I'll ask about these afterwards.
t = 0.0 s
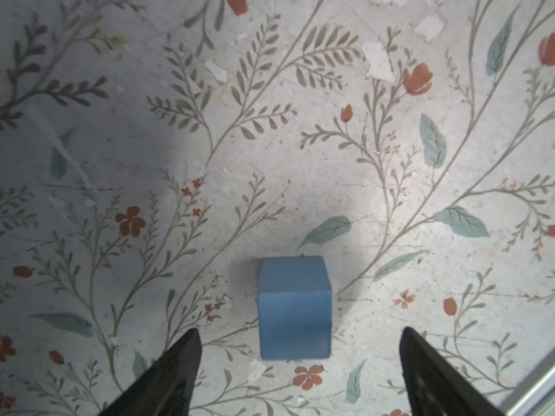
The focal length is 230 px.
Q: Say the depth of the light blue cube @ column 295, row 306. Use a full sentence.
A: Relative to the camera, the light blue cube @ column 295, row 306 sits at a depth of 91 millimeters.
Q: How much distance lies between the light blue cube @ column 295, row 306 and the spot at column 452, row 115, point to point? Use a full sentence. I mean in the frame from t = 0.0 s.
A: A string stretched from the light blue cube @ column 295, row 306 to the spot at column 452, row 115 would measure 103 millimeters.
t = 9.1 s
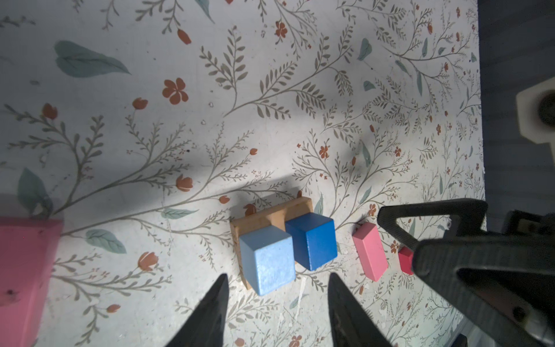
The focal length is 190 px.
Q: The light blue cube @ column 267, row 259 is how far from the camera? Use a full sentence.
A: The light blue cube @ column 267, row 259 lies at roughly 127 millimeters from the camera.
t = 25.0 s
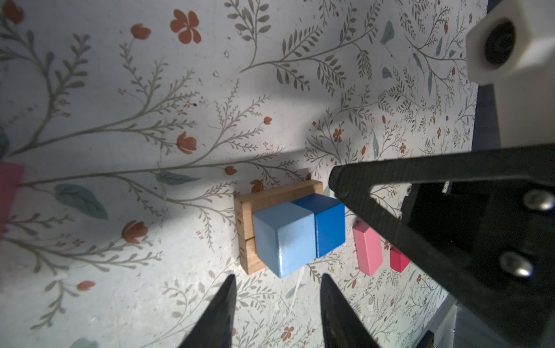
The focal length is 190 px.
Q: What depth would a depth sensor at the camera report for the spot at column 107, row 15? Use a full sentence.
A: Seen from the camera, the spot at column 107, row 15 lies at a depth of 92 millimeters.
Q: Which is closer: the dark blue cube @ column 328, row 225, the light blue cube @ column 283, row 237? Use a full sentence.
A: Checking the dark blue cube @ column 328, row 225 against the light blue cube @ column 283, row 237, the one with less depth is the light blue cube.
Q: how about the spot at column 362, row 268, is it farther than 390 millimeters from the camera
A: no
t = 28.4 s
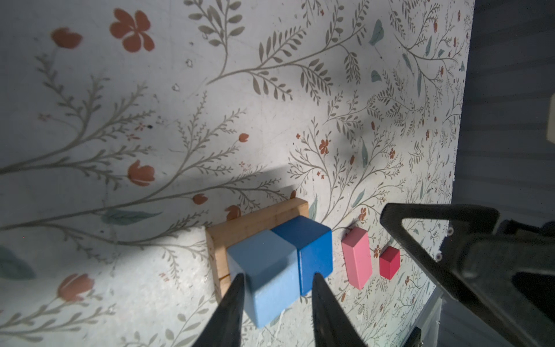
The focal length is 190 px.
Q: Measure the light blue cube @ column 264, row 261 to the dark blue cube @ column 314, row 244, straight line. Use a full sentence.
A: The 3D distance between the light blue cube @ column 264, row 261 and the dark blue cube @ column 314, row 244 comes to 33 millimeters.
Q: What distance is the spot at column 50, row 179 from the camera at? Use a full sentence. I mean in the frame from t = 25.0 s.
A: The camera's distance to the spot at column 50, row 179 comes out to 87 millimeters.
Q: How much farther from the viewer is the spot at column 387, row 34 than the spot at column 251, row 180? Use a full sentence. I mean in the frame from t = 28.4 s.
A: The spot at column 387, row 34 is farther from the camera than the spot at column 251, row 180 by 80 millimeters.
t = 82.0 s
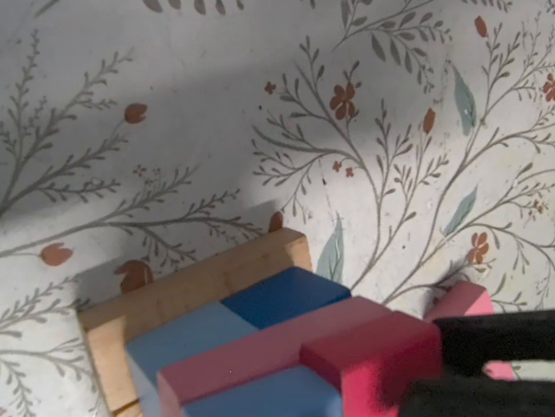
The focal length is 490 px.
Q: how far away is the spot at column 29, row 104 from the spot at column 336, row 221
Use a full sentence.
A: The real-world distance between the spot at column 336, row 221 and the spot at column 29, row 104 is approximately 114 millimeters.
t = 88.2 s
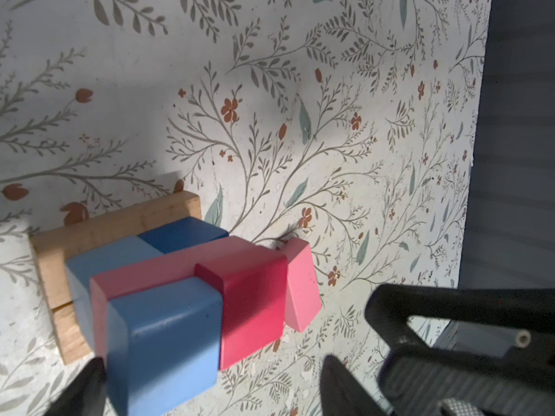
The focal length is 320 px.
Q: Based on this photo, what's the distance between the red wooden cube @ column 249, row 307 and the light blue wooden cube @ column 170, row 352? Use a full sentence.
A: distance from the red wooden cube @ column 249, row 307 to the light blue wooden cube @ column 170, row 352 is roughly 29 millimeters
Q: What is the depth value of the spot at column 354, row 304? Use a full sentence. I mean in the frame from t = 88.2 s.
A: Relative to the camera, the spot at column 354, row 304 sits at a depth of 347 millimeters.
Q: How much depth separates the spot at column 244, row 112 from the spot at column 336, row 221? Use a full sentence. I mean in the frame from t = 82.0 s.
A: The spot at column 336, row 221 is farther from the camera than the spot at column 244, row 112 by 28 millimeters.
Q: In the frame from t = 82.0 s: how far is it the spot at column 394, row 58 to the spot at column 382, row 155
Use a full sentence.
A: The distance from the spot at column 394, row 58 to the spot at column 382, row 155 is 37 millimeters.
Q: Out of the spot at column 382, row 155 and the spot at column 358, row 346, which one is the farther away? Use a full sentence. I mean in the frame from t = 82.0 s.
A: Seen from the camera, of the spot at column 382, row 155 and the spot at column 358, row 346 the further one is the spot at column 382, row 155.
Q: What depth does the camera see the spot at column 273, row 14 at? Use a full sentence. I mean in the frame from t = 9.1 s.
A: The estimated depth of the spot at column 273, row 14 from the camera is 172 millimeters.
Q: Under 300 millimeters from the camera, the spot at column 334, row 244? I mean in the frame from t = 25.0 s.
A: yes
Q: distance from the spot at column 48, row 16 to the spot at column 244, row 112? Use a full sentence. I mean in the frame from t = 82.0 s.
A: The actual distance between the spot at column 48, row 16 and the spot at column 244, row 112 is close to 65 millimeters.
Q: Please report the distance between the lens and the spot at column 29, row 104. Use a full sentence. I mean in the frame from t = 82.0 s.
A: Judging by eye, the spot at column 29, row 104 is 132 millimeters from the camera.
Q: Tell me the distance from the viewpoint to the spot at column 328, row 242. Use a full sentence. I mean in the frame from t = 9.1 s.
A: The distance between the lens and the spot at column 328, row 242 is 154 millimeters.
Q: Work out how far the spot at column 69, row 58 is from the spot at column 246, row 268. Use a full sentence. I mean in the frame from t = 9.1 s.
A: distance from the spot at column 69, row 58 to the spot at column 246, row 268 is roughly 160 millimeters
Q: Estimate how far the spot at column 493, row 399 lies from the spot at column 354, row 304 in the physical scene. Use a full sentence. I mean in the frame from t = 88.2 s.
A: The distance from the spot at column 354, row 304 to the spot at column 493, row 399 is 257 millimeters.
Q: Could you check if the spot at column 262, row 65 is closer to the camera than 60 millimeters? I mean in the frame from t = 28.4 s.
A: no
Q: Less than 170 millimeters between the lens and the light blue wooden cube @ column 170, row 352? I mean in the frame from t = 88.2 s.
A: yes
